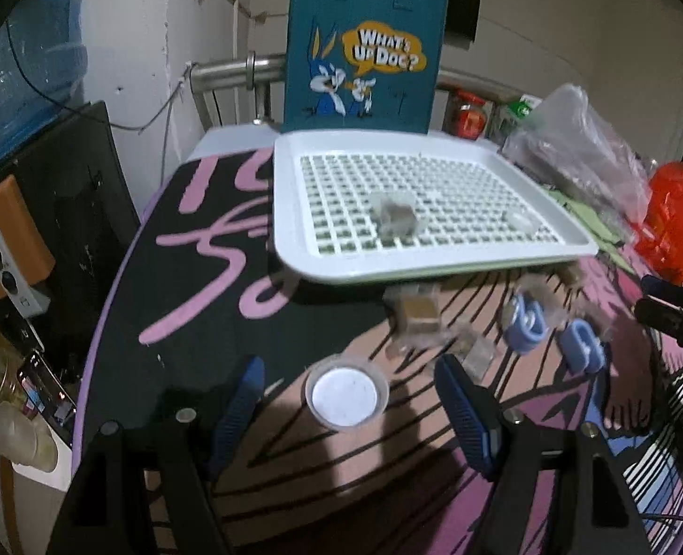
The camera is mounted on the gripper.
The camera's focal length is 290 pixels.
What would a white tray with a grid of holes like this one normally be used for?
It is normally used for draining or drying things, since water can run through the holes.
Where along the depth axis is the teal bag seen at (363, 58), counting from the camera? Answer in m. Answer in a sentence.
From the viewpoint of this photo, the teal bag seen at (363, 58) is 0.367 m away.
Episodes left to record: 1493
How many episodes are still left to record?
1493 episodes
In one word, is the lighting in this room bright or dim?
Dim
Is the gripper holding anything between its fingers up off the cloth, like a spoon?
No, the gripper isn't holding a spoon.
